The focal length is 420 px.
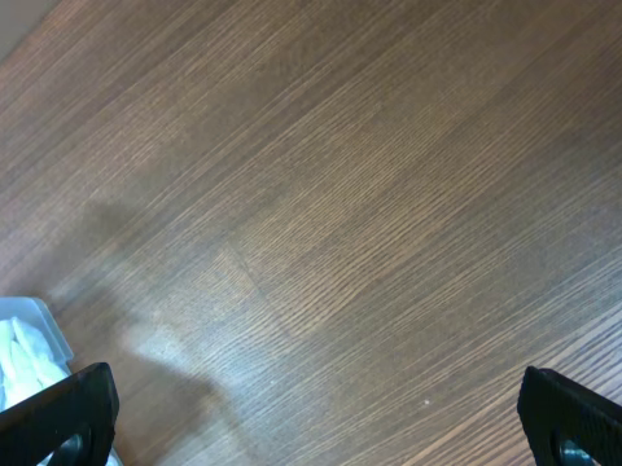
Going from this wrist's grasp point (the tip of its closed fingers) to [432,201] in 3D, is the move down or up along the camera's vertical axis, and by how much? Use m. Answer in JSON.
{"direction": "up", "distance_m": 0.059}

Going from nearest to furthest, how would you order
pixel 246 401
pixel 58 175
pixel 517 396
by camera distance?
pixel 517 396 → pixel 246 401 → pixel 58 175

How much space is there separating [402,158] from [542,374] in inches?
10.08

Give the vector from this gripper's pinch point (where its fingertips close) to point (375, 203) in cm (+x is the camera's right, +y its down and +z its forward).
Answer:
(4.7, -5.7, 23.3)

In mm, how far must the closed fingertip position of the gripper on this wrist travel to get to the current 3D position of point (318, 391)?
252

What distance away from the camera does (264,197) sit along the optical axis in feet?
1.15

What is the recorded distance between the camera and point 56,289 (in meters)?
0.39

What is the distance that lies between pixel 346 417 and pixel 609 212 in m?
0.24

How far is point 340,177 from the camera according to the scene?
33.6 cm

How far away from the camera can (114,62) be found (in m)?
0.39

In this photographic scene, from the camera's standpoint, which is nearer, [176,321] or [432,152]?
[432,152]

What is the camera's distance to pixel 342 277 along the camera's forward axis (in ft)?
1.09

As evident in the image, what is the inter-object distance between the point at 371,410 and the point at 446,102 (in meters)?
0.24

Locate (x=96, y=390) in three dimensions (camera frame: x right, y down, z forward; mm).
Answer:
(-44, 32, 88)

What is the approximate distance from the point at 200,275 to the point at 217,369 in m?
0.08

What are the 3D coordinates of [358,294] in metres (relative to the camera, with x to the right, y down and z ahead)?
(0.037, 0.048, 0.327)

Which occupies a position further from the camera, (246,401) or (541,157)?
(246,401)

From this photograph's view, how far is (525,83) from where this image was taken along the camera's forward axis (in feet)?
1.01

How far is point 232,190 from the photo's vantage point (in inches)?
14.06

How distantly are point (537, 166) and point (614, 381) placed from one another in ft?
0.53

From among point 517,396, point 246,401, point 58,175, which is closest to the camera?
point 517,396

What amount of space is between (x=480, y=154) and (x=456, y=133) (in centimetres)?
2.4

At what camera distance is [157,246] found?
370mm

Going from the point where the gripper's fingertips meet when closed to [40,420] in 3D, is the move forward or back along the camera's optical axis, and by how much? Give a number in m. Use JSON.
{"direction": "back", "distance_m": 0.024}

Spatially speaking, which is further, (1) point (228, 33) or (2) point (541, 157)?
(1) point (228, 33)

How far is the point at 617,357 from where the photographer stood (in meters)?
0.28

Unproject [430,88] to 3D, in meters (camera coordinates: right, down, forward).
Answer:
(0.094, -0.113, 0.323)
